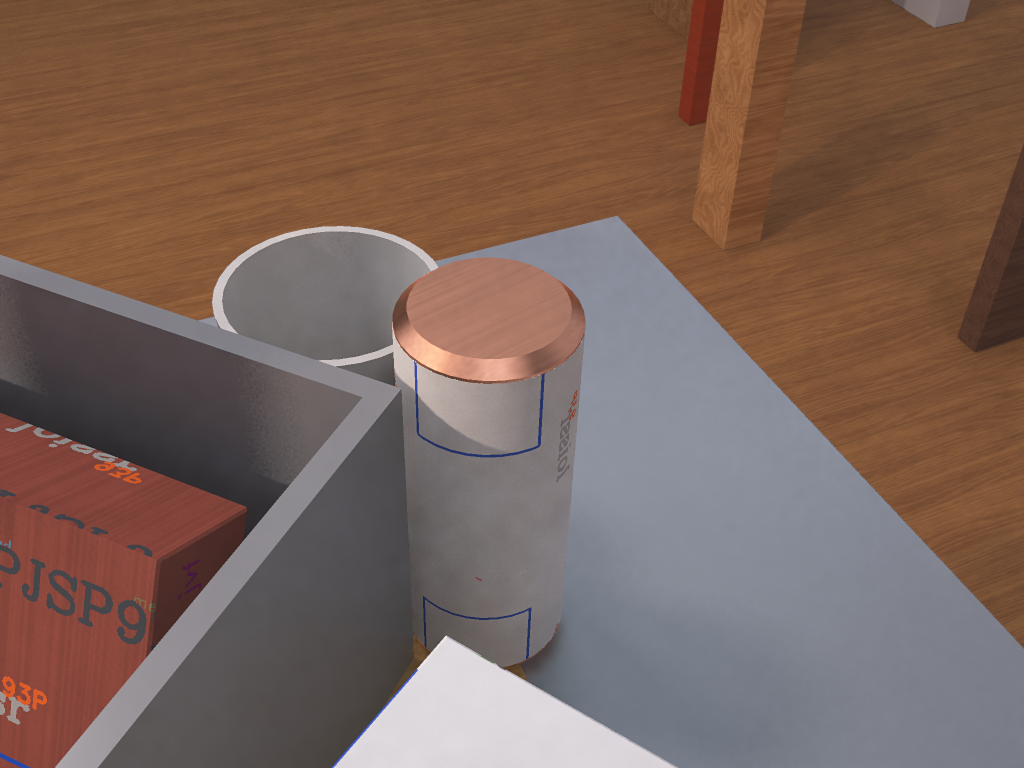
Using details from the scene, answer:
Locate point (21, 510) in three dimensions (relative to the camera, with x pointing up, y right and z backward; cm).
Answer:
(-3.3, -12.9, -32.1)

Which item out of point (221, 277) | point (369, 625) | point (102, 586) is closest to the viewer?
point (102, 586)

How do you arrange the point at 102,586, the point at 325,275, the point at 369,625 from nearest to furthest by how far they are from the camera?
the point at 102,586 → the point at 369,625 → the point at 325,275

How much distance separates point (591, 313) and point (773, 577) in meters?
0.161

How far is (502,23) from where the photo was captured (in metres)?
2.299

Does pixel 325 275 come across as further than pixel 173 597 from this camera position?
Yes

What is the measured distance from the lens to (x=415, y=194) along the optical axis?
1852 millimetres

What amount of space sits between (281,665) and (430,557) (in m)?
0.072

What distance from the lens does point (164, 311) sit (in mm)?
349

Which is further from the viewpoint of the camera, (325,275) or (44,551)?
(325,275)

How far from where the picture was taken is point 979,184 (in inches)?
75.35

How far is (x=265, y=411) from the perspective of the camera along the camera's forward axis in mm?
346

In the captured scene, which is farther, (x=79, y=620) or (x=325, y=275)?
(x=325, y=275)

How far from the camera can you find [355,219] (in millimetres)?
1798

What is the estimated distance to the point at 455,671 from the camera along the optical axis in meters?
0.219

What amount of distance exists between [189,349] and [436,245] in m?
1.422

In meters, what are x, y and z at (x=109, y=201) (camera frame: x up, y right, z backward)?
(0.272, -0.599, -1.817)

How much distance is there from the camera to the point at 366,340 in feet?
1.405

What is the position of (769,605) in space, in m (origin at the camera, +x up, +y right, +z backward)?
(-0.078, 0.090, -0.427)

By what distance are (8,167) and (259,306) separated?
65.33 inches

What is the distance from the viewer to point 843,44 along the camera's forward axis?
2269 millimetres

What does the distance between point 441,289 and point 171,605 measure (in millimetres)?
111

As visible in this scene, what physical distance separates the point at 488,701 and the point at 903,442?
1.343 meters
